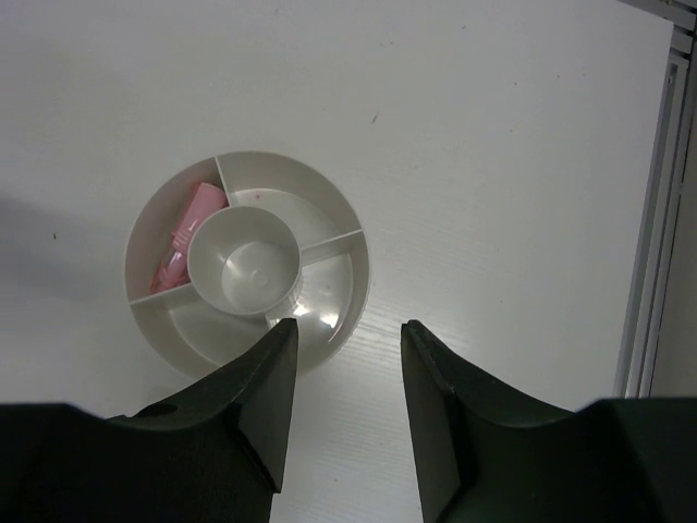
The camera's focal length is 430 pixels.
Question: need to line the fingers up with the white divided dish seen at (281, 253), which way, left or right?
Answer: left

Question: Guess how far the white divided dish seen at (281, 253) is from the lens. Measure in millimeters.
Answer: 250

